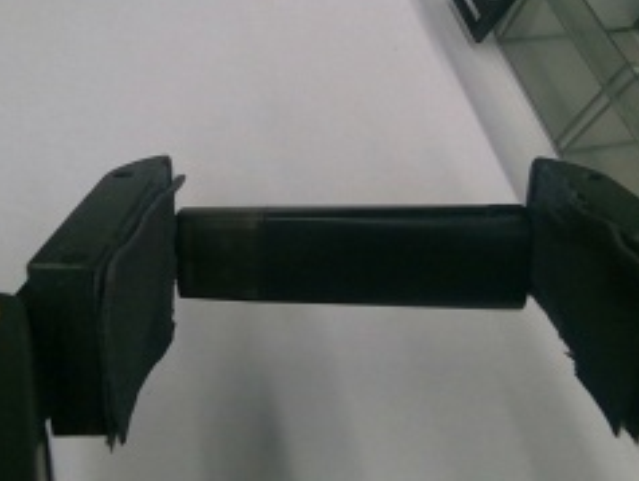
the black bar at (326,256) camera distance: 9 centimeters
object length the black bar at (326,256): 5 centimeters
